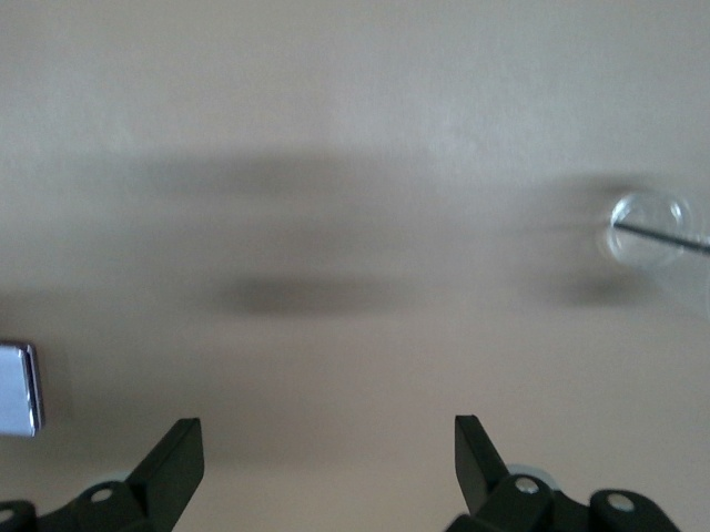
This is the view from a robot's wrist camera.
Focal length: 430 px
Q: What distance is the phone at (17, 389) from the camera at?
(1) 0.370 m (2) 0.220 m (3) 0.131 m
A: (1) 0.370 m
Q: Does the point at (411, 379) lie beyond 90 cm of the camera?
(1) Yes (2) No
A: (2) No
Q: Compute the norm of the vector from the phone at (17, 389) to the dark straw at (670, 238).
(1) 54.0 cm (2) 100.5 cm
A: (1) 54.0 cm
